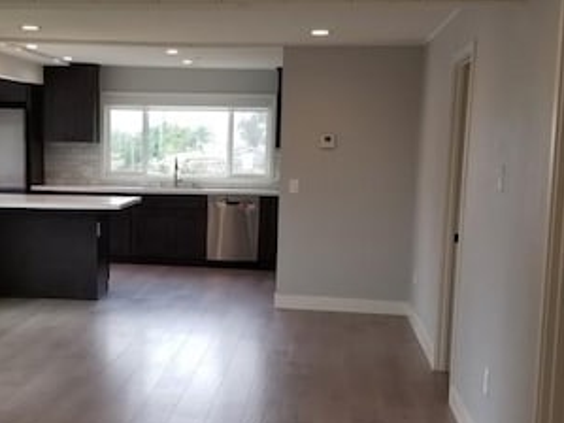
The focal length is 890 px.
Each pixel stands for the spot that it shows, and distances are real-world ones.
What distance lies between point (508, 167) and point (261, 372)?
86.4 inches

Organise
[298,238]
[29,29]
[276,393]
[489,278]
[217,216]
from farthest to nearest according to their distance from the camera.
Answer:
[217,216]
[298,238]
[29,29]
[276,393]
[489,278]

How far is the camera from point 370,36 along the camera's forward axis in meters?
6.68

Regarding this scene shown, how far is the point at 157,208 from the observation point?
384 inches

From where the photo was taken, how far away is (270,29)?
620 cm

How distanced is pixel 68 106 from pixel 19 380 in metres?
5.69

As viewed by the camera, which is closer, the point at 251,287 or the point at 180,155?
the point at 251,287

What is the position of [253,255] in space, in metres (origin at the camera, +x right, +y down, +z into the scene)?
(-0.31, 0.48, 9.70)

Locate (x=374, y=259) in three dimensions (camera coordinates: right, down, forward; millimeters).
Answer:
(752, 399, 7459)

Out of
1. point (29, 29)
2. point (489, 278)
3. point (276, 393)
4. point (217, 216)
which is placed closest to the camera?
point (489, 278)

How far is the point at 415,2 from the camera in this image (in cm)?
335

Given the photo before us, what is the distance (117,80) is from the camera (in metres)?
10.4

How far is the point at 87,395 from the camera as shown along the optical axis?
462cm

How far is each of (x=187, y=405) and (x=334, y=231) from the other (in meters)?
3.18

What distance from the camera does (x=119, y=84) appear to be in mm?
10395

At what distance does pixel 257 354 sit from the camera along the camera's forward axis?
19.0 ft

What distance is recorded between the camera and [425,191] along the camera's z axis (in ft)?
22.1

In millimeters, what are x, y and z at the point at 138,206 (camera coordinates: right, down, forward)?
(-1590, -55, 9780)

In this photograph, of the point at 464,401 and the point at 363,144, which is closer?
the point at 464,401

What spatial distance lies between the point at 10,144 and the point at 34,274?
279 centimetres

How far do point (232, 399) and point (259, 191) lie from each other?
17.3ft

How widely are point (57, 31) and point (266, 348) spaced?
2763mm

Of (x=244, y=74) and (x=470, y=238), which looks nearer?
(x=470, y=238)
